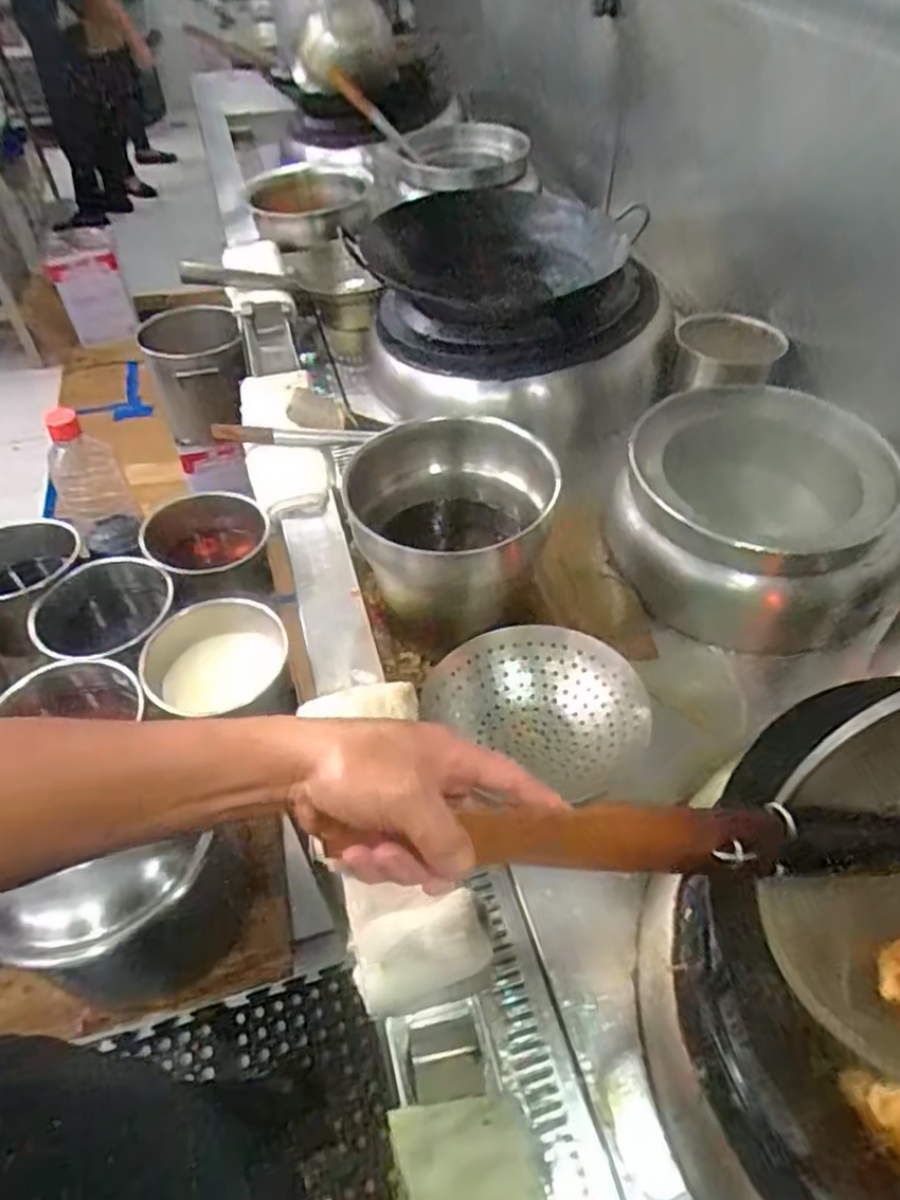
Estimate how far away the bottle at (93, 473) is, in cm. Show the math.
Edges: (56, 406), (119, 556)
Actual size ≈ 19.1 cm
Apparent size = √((119 - 56)² + (556 - 406)²) = 163 px
Focal length ≈ 720 px
Depth = focal length · actual size / apparent size = 720 · 19.1 / 163 = 84.4 cm
